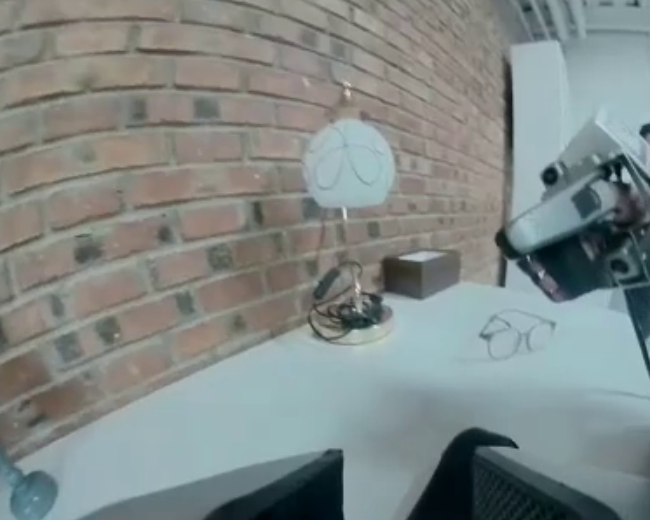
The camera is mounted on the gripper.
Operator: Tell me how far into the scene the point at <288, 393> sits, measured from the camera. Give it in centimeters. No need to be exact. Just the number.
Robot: 34
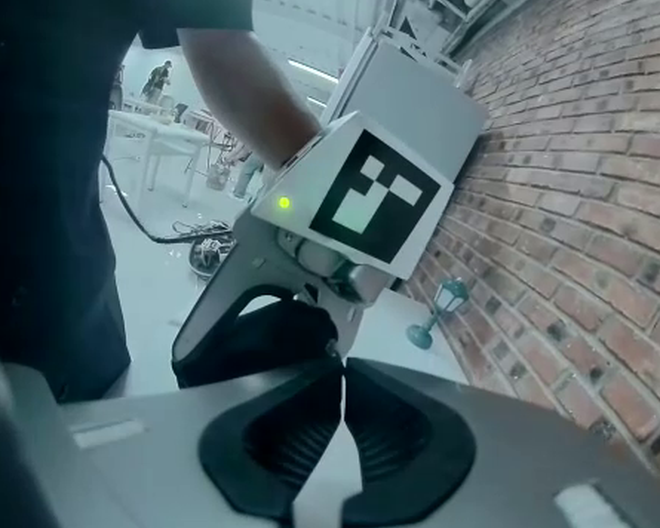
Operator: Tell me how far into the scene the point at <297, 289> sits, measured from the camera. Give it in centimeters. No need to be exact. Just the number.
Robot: 14
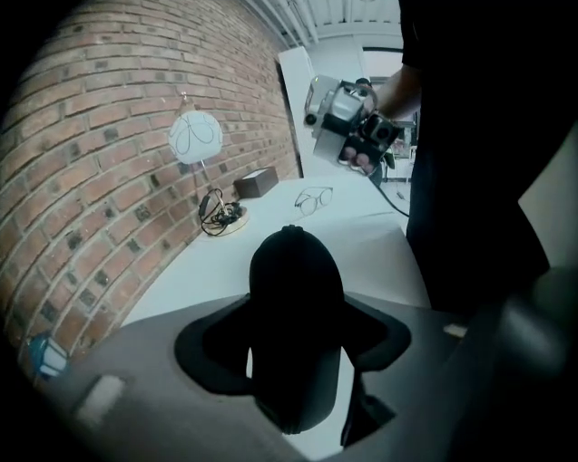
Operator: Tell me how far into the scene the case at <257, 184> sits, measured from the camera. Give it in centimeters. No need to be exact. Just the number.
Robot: 57
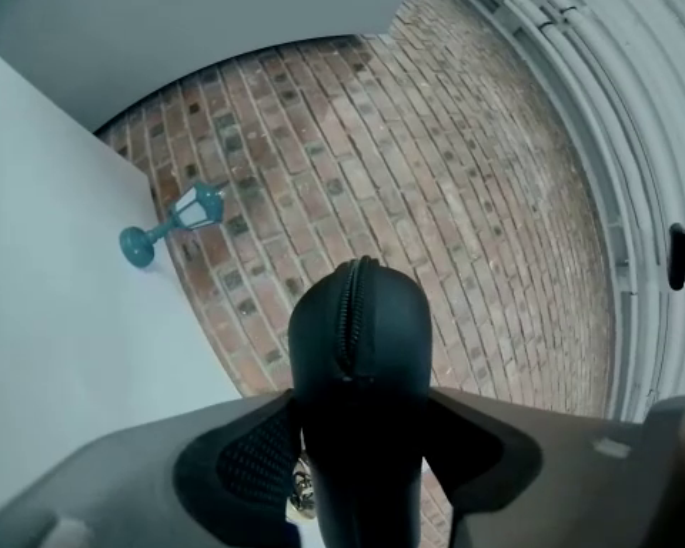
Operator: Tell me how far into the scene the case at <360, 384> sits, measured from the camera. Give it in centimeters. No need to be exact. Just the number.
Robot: 8
